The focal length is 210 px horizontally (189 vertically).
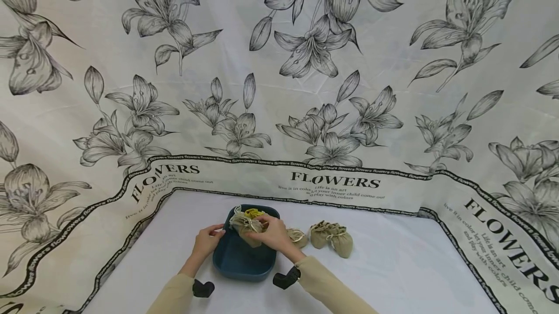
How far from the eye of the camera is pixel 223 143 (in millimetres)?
645

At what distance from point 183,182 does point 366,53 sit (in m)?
0.727

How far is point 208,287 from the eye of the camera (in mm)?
466

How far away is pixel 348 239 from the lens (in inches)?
24.09

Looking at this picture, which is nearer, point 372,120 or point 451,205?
point 372,120

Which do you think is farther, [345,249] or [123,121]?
[345,249]

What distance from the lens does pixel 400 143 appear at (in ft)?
1.943

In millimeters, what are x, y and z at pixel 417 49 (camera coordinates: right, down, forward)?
(313, -255, 451)

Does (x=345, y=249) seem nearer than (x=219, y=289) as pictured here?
No

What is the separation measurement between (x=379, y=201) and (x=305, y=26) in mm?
648

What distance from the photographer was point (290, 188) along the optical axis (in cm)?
75.5

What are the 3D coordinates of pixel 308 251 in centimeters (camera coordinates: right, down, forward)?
(11.2, 31.7, 63.5)

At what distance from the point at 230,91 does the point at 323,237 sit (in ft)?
1.745

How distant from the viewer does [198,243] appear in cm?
53.8

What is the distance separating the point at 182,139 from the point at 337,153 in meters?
0.474

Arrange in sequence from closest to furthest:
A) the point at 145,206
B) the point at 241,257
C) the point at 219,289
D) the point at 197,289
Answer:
1. the point at 197,289
2. the point at 219,289
3. the point at 241,257
4. the point at 145,206

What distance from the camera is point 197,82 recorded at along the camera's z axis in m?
0.534

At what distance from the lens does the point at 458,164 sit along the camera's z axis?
0.639 m

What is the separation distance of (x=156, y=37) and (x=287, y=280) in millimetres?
658

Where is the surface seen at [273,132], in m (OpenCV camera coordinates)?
(0.006, -0.080, 0.621)

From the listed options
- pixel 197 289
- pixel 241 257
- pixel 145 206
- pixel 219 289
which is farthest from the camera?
pixel 145 206

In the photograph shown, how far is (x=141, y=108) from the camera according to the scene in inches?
21.98

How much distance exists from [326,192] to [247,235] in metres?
0.345
